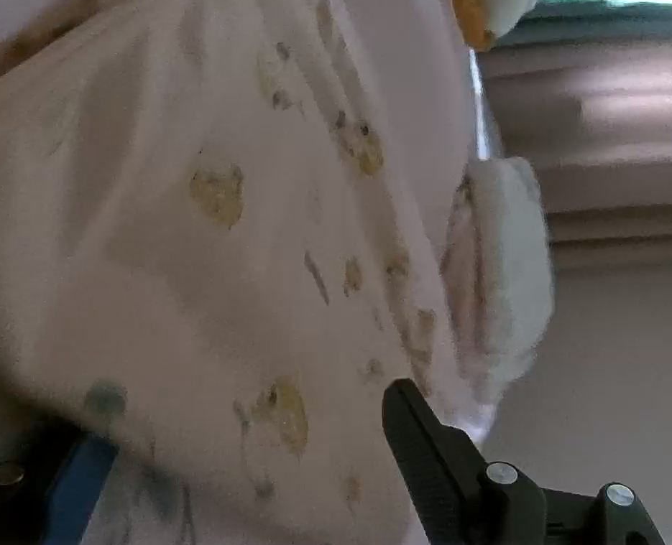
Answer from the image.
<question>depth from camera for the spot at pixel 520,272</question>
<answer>~47.6 cm</answer>
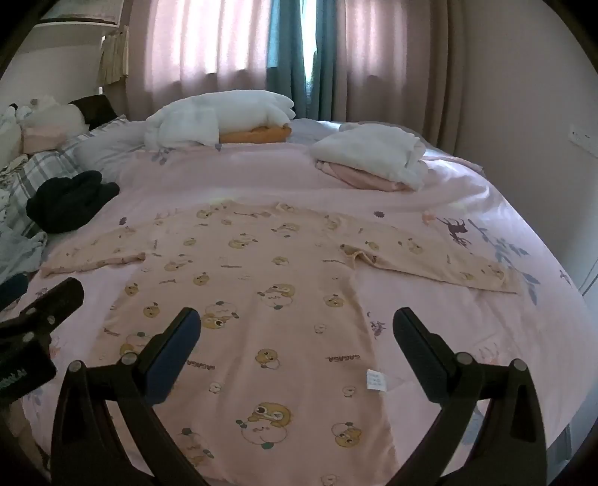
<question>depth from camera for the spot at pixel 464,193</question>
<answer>~51.2 cm</answer>
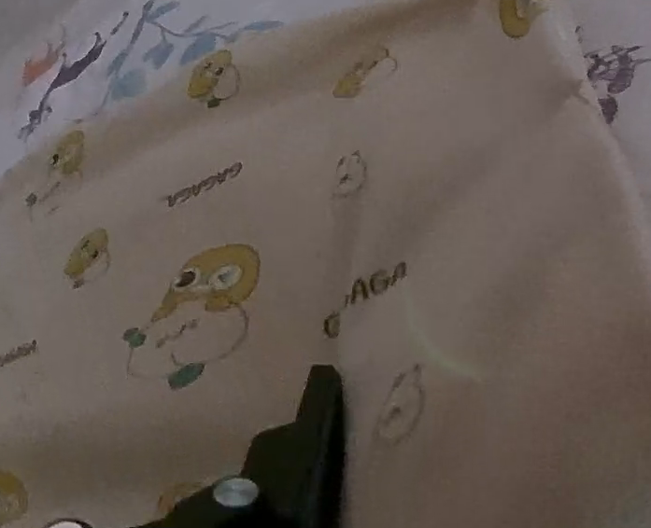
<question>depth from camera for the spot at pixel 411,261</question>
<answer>~11.9 cm</answer>
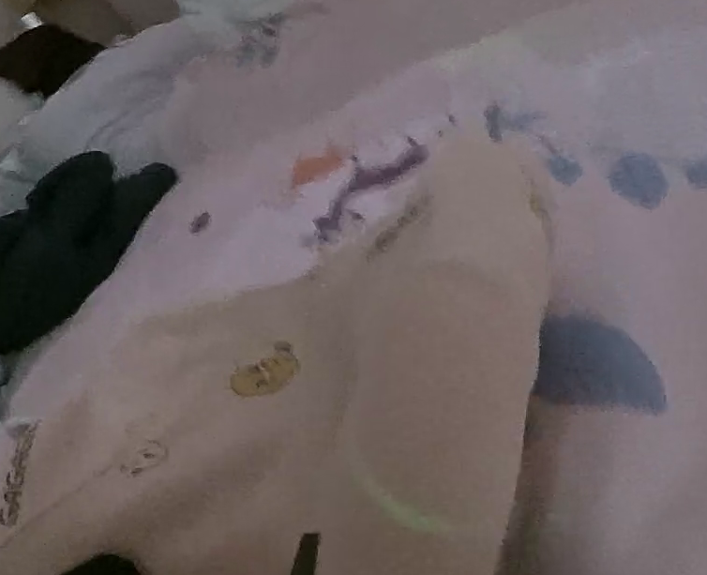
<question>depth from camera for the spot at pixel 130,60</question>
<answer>~88.9 cm</answer>
